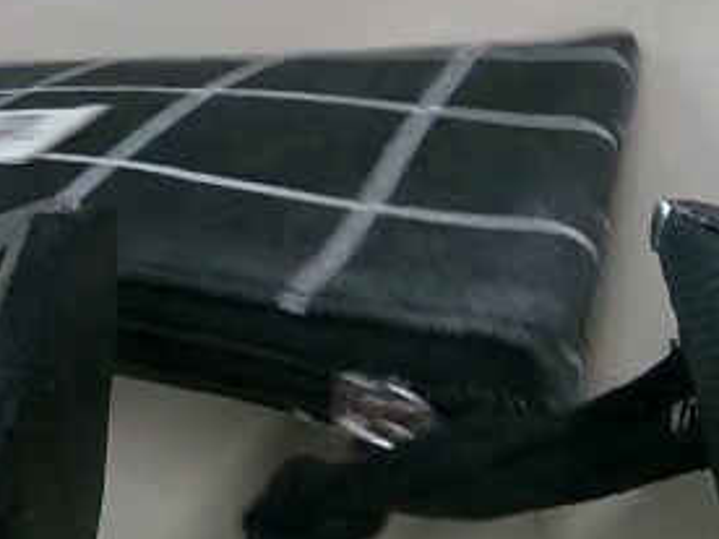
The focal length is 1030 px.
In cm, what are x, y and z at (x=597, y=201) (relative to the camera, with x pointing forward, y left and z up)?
(13.4, -3.0, 0.9)

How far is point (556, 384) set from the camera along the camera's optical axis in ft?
0.323

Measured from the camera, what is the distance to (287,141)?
0.145 metres

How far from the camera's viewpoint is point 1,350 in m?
0.069

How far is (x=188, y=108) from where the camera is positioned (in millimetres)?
164

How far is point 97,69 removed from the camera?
0.194 m

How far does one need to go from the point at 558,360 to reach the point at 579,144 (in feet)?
0.175

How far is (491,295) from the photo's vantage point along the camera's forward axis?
0.354 feet

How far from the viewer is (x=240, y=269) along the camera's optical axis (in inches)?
4.45

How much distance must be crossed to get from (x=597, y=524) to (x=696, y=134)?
0.082m

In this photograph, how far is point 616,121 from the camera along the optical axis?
156mm

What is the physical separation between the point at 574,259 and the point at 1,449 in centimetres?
7.3

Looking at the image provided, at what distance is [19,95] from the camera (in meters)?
0.185

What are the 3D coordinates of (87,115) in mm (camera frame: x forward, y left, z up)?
(169, 46, 26)

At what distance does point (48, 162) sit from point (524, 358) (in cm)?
8.4

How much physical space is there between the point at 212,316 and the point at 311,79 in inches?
2.61

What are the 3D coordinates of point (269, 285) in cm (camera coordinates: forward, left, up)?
(11.0, 1.0, -0.2)

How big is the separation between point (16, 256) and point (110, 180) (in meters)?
0.064
